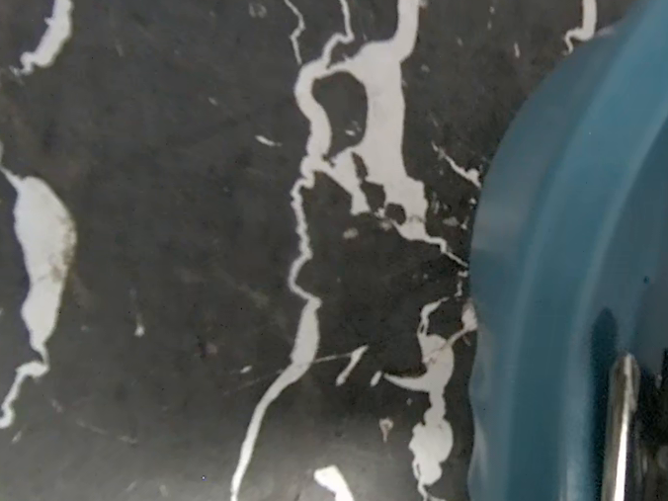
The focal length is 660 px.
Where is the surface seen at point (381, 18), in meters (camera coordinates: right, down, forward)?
(0.010, -0.040, 0.124)

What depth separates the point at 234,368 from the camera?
13.0 centimetres

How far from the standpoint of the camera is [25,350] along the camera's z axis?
13.0 cm

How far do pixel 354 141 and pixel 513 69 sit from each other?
3.3 centimetres

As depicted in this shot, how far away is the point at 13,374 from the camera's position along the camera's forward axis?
130 mm

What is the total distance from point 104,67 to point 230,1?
23 millimetres

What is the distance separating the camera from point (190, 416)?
13.1 cm

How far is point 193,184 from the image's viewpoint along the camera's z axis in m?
0.127

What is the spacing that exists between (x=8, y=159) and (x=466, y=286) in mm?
79

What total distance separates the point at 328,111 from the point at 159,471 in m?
0.068

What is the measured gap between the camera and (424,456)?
0.132 m

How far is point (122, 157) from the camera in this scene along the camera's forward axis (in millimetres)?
126

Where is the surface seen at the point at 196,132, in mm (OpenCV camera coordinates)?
(-22, -19, 126)

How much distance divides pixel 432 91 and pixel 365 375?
52 mm

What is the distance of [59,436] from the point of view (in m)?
0.131

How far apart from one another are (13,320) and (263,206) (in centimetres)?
4.3

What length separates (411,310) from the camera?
0.129 meters

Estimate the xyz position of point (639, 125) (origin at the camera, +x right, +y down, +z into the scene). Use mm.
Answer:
(29, -11, 58)
